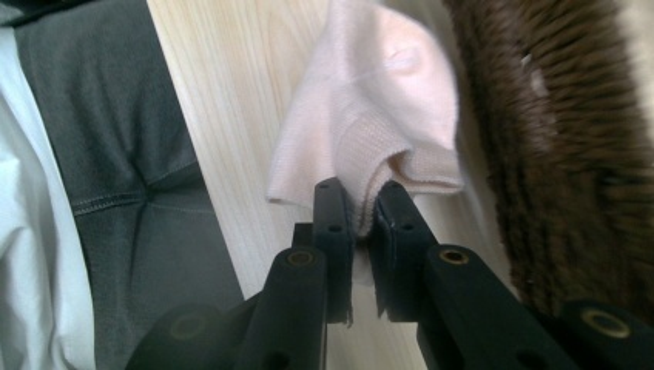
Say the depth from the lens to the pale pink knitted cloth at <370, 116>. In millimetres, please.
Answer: Roughly 104 millimetres.
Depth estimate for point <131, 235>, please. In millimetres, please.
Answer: Close to 311 millimetres.
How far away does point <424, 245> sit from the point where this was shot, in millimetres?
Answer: About 76 millimetres.
